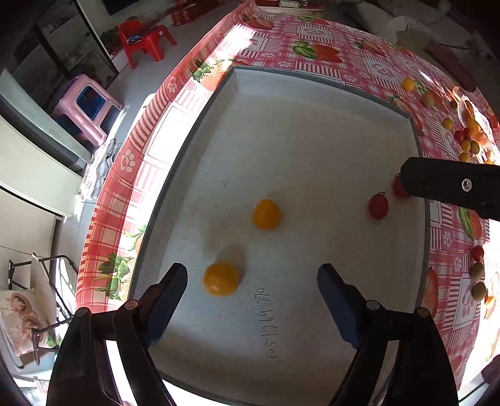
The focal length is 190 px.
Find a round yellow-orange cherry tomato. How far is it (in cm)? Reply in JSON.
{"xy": [221, 279], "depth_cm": 11.8}
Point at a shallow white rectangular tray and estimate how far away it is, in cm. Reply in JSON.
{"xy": [312, 125], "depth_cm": 17.3}
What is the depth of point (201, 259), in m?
0.141
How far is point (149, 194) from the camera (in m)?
0.151
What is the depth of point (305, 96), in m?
0.179
